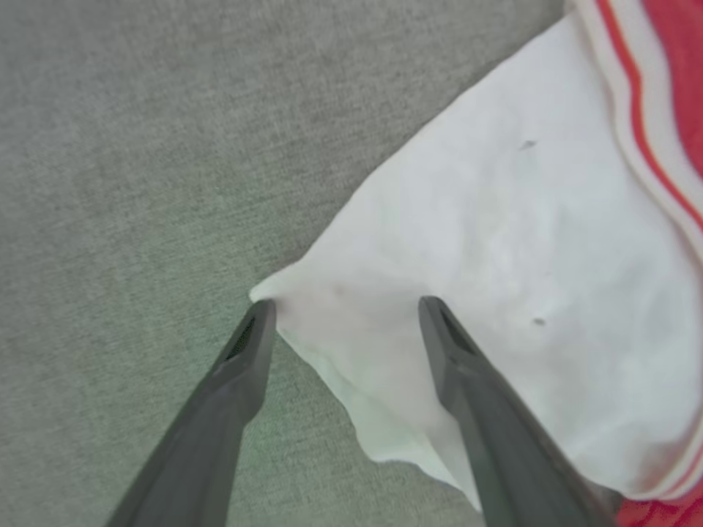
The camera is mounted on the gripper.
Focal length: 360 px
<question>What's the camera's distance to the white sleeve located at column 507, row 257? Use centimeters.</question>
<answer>10.3 centimeters</answer>
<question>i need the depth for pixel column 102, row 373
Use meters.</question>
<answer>0.117 meters</answer>
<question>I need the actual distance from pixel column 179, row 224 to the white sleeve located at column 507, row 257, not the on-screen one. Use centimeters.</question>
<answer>9.8 centimeters</answer>
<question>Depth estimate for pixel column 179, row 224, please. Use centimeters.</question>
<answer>10.9 centimeters</answer>
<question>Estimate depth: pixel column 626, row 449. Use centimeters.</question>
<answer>10.8 centimeters</answer>
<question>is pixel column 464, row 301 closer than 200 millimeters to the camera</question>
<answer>yes</answer>
